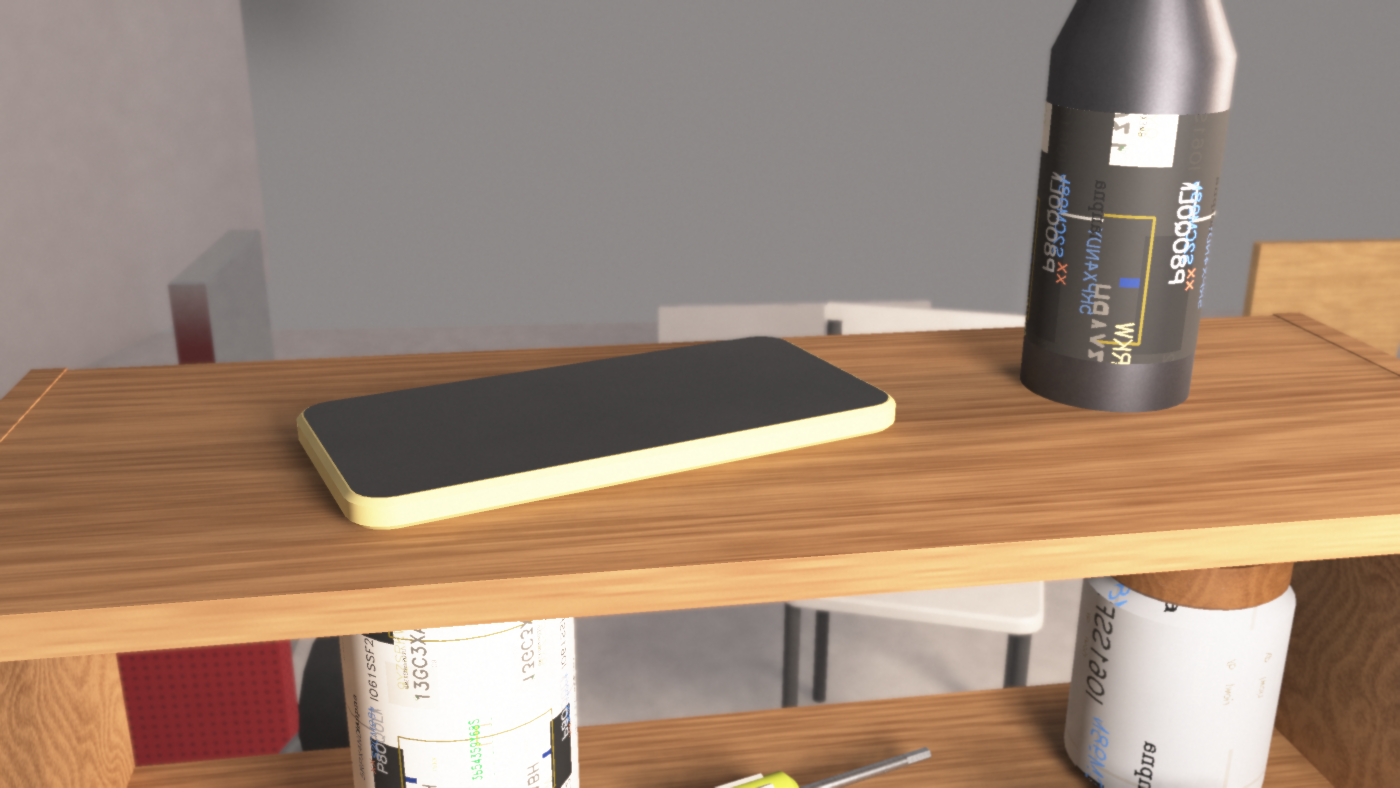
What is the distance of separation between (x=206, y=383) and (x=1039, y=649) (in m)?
2.696

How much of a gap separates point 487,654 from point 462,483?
0.057 m

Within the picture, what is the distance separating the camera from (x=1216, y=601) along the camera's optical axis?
40.8 centimetres

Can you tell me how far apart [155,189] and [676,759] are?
16.596 ft

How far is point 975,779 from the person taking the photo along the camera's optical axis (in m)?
0.458

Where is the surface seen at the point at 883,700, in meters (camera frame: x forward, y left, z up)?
(0.505, -0.072, -0.120)

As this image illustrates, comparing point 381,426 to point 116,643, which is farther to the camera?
point 381,426

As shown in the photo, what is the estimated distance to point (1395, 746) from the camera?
42.3 centimetres

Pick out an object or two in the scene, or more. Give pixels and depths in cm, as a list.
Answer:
- jar [1179, 676]: 41.6 cm

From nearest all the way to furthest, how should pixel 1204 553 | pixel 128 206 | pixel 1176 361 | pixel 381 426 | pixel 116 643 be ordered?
pixel 116 643 → pixel 1204 553 → pixel 381 426 → pixel 1176 361 → pixel 128 206

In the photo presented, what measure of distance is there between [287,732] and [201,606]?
2.203m

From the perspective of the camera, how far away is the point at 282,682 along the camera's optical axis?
2.272 metres

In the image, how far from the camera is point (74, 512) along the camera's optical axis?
1.023 feet

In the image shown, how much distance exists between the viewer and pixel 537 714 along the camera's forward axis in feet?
1.171

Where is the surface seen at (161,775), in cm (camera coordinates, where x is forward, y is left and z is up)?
(45.8, 19.1, -13.5)

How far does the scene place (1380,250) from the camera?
3.109m

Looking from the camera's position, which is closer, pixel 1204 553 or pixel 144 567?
pixel 144 567

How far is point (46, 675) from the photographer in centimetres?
38.0
